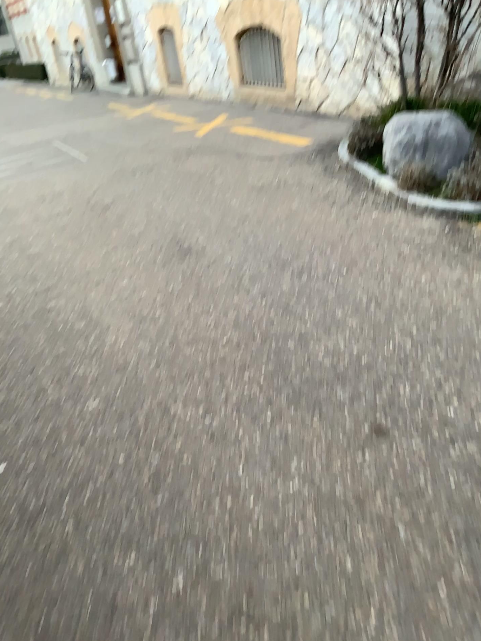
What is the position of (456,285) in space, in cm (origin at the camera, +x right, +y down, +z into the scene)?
(100, -16, 250)

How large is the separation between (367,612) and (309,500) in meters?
0.36

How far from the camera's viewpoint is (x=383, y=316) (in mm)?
2403

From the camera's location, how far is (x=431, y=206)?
130 inches

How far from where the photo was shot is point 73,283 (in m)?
3.35

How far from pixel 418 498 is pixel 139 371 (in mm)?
1296

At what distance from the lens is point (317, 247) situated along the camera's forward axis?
3.16m

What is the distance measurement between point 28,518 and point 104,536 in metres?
0.30

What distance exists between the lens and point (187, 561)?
59.6 inches

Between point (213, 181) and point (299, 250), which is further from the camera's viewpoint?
point (213, 181)

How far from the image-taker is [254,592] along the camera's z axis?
1.40 meters

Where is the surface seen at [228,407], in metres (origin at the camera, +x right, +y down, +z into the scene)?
(-0.05, 0.33, 2.06)

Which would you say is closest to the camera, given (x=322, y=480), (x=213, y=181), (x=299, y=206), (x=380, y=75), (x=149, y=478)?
(x=322, y=480)

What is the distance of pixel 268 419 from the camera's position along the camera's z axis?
195cm

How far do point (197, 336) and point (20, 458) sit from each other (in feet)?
3.03

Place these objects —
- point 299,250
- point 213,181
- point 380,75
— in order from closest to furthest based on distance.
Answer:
point 299,250 < point 380,75 < point 213,181

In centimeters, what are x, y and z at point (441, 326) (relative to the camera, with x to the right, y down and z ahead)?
(84, 2, 225)

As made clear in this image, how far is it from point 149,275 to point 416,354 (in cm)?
171

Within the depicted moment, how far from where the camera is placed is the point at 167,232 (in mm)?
3863

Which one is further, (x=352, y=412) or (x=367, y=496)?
(x=352, y=412)

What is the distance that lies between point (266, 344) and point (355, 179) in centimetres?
223

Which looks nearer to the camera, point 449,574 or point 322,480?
point 449,574

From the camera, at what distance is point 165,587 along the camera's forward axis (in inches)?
57.5
